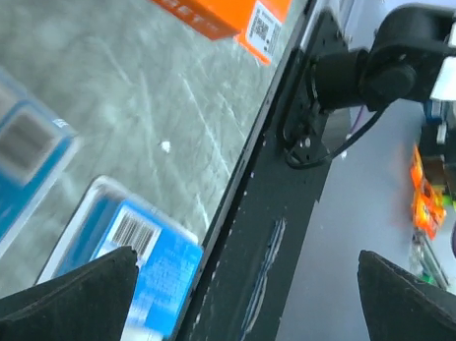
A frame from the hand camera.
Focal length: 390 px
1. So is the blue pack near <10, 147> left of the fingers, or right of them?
Left.
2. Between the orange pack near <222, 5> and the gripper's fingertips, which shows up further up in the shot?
The orange pack near <222, 5>.
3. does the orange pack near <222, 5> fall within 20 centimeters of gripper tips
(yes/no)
Yes.
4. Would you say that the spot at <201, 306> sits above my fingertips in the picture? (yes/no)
No.
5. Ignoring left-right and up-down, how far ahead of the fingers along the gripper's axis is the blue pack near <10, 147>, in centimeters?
6.3 centimeters.
